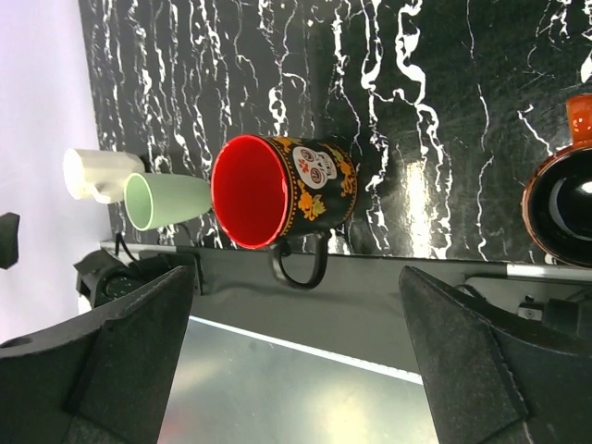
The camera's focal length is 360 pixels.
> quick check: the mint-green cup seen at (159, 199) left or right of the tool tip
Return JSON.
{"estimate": "left"}
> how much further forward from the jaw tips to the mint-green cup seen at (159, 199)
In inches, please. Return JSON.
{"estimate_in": 9.7}
